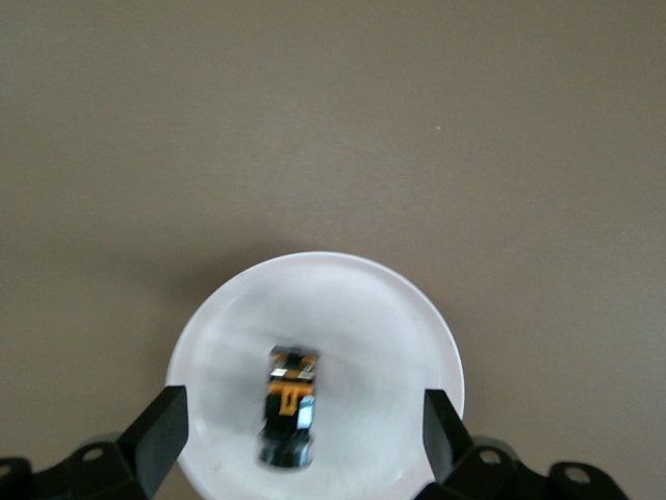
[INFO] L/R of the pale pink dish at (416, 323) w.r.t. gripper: right
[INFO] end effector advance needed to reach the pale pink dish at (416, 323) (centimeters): 9.1
